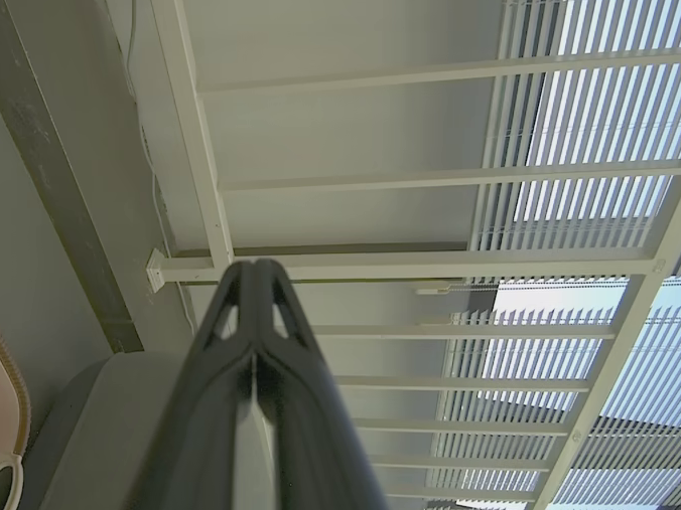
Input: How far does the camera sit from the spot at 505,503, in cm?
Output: 150.6 cm
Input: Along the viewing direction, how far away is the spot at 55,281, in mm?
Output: 758 mm
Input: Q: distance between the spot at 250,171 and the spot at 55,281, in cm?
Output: 52.6 cm
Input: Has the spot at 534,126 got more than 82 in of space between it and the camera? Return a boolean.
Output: false
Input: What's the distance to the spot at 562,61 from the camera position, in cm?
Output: 87.4 cm
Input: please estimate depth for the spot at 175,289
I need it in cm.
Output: 117.7 cm
